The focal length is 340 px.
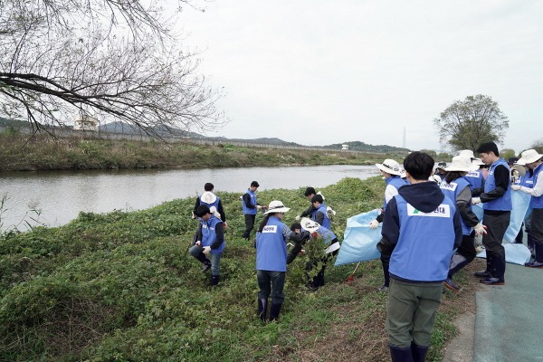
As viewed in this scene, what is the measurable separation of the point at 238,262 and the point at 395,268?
528cm

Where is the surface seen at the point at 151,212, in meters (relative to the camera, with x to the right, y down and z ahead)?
(-4.63, 1.20, 13.13)

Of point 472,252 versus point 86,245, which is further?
point 86,245

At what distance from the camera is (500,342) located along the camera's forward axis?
3566 mm

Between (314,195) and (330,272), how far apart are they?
1.54 metres

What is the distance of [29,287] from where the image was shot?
5.02 m

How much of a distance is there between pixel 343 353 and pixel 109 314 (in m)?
3.77

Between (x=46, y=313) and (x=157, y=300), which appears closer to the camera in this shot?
(x=46, y=313)

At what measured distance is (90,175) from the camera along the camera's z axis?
90.5 feet

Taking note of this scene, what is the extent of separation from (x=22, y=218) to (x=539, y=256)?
17049 millimetres

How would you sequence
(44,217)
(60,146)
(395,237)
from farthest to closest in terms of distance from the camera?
(44,217), (60,146), (395,237)

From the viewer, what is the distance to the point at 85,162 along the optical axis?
3012cm

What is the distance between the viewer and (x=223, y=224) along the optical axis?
299 inches

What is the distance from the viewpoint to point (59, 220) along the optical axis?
47.7ft

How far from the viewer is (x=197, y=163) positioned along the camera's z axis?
4156cm

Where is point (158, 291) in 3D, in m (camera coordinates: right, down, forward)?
(-2.07, 2.04, 6.27)

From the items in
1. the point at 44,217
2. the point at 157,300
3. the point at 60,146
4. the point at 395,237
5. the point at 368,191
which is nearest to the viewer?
the point at 395,237

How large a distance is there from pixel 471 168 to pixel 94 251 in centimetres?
855

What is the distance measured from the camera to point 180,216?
1227cm

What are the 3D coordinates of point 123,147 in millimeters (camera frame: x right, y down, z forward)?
(-13791, -3079, 31719)

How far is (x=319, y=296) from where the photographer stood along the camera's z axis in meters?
5.38

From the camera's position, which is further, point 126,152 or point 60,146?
point 126,152

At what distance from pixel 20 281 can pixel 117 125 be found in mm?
3696
